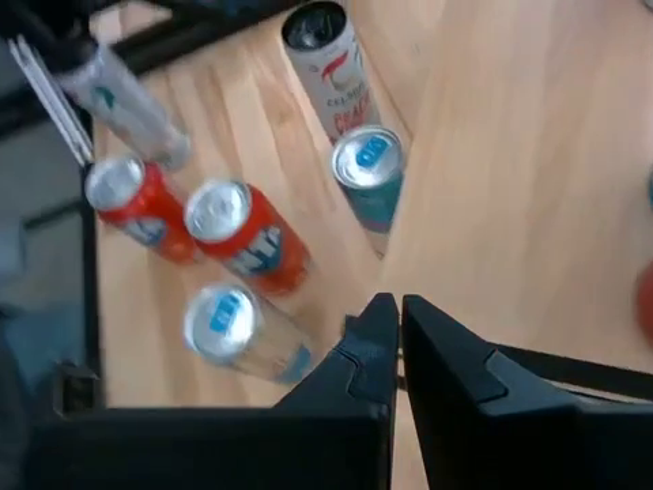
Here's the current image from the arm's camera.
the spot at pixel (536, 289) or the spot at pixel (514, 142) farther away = the spot at pixel (514, 142)
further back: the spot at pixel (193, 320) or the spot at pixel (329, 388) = the spot at pixel (193, 320)
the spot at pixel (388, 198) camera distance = 31 cm
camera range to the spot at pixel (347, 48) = 34 cm
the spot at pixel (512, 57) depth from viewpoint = 28 cm
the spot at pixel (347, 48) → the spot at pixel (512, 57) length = 13 cm
